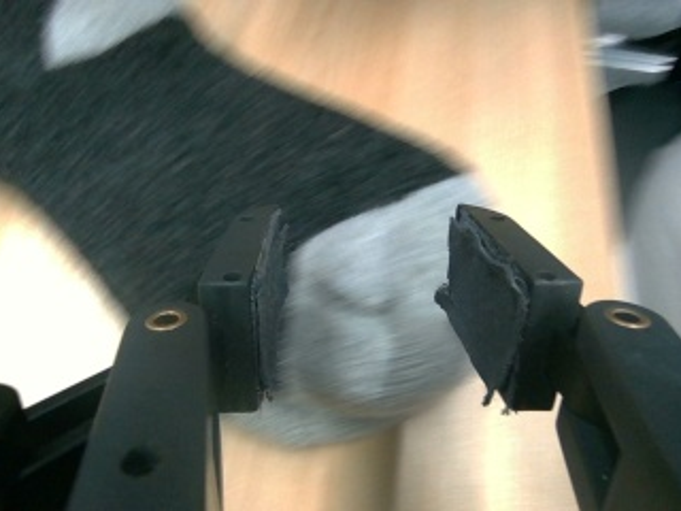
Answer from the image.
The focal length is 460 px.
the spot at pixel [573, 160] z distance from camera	6.8 in
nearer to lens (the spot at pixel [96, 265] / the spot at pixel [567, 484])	the spot at pixel [567, 484]
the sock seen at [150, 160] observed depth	6.5 in
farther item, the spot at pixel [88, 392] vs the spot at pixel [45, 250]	the spot at pixel [45, 250]
